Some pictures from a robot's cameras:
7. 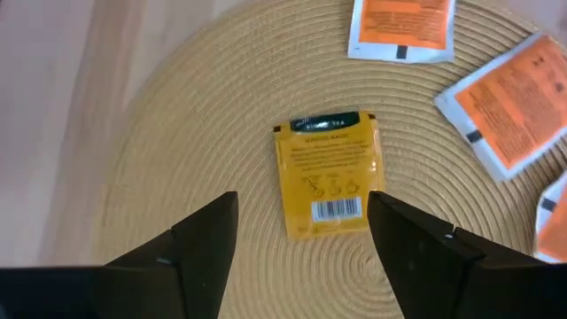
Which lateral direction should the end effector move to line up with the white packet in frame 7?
Right
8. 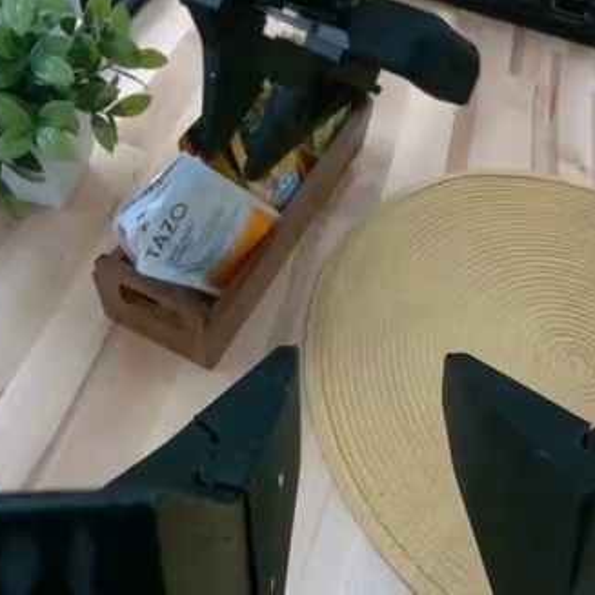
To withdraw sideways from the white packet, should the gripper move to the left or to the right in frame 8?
Right
